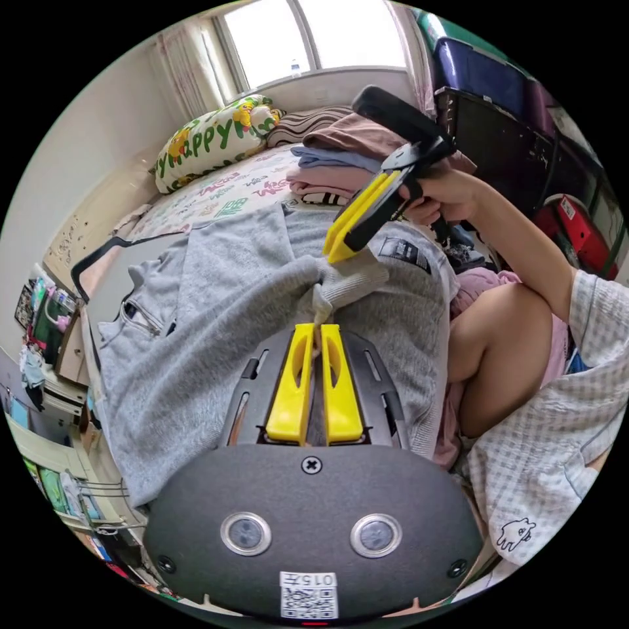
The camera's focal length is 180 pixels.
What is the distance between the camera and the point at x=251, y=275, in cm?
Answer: 30.8 cm
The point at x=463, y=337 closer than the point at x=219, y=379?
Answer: no
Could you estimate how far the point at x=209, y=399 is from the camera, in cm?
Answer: 19.8 cm
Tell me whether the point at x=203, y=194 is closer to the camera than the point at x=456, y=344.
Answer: no
